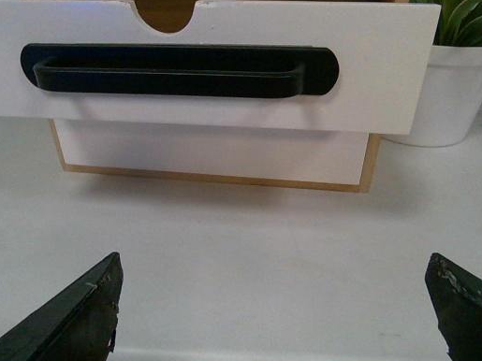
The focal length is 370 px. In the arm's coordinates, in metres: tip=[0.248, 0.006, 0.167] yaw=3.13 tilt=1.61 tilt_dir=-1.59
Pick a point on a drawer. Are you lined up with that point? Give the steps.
Drawer: pixel (378, 40)
Where the gripper would land if lowered straight down: below the picture
Error right in the picture ≈ 0.077 m
Error up in the picture ≈ 0.155 m
Picture right, in the arm's axes = (cos(yaw), sin(yaw)) = (cos(3.13), sin(3.13)) = (-1.000, 0.012)
Picture up, in the arm's axes = (-sin(yaw), cos(yaw)) = (-0.012, -1.000)
Move = error right × picture right + error up × picture up = 0.077 × (-1.000, 0.012) + 0.155 × (-0.012, -1.000) = (-0.079, -0.154) m
Goal = tip + move = (0.248, 0.006) + (-0.079, -0.154) = (0.169, -0.148) m
Distance to move = √((-0.079)² + (-0.154)²) = 0.173 m
Lined up (within 0.02 m)? 0.173 ≥ 0.02, so no
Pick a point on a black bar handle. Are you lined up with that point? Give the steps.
Black bar handle: pixel (184, 70)
Where the gripper would land if lowered straight down: below the picture
Error right in the picture ≈ -0.039 m
Error up in the picture ≈ 0.150 m
Picture right, in the arm's axes = (cos(yaw), sin(yaw)) = (cos(3.13), sin(3.13)) = (-1.000, 0.012)
Picture up, in the arm's axes = (-sin(yaw), cos(yaw)) = (-0.012, -1.000)
Move = error right × picture right + error up × picture up = -0.039 × (-1.000, 0.012) + 0.150 × (-0.012, -1.000) = (0.037, -0.150) m
Goal = tip + move = (0.248, 0.006) + (0.037, -0.150) = (0.285, -0.144) m
Distance to move = √(0.037² + (-0.150)²) = 0.154 m
Lined up (within 0.02 m)? 0.154 ≥ 0.02, so no
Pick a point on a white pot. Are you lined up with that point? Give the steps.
White pot: pixel (461, 75)
Where the gripper would land if lowered straight down: below the picture
Error right in the picture ≈ 0.253 m
Error up in the picture ≈ 0.357 m
Picture right, in the arm's axes = (cos(yaw), sin(yaw)) = (cos(3.13), sin(3.13)) = (-1.000, 0.012)
Picture up, in the arm's axes = (-sin(yaw), cos(yaw)) = (-0.012, -1.000)
Move = error right × picture right + error up × picture up = 0.253 × (-1.000, 0.012) + 0.357 × (-0.012, -1.000) = (-0.257, -0.354) m
Goal = tip + move = (0.248, 0.006) + (-0.257, -0.354) = (-0.009, -0.348) m
Distance to move = √((-0.257)² + (-0.354)²) = 0.437 m
Lined up (within 0.02 m)? 0.437 ≥ 0.02, so no
